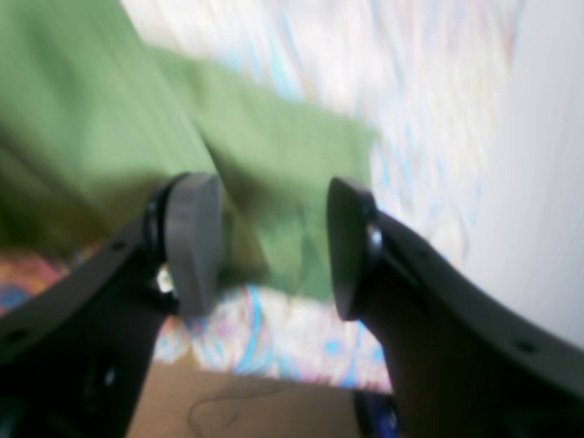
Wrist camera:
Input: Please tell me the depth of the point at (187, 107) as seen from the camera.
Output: 196 millimeters
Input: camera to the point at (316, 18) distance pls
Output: 224 millimeters
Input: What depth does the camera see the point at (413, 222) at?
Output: 266 millimeters
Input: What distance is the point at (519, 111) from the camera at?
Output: 296 millimeters
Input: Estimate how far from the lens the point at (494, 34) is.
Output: 280 millimeters
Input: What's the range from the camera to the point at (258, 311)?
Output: 225 millimeters
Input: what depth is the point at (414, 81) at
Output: 256 millimeters
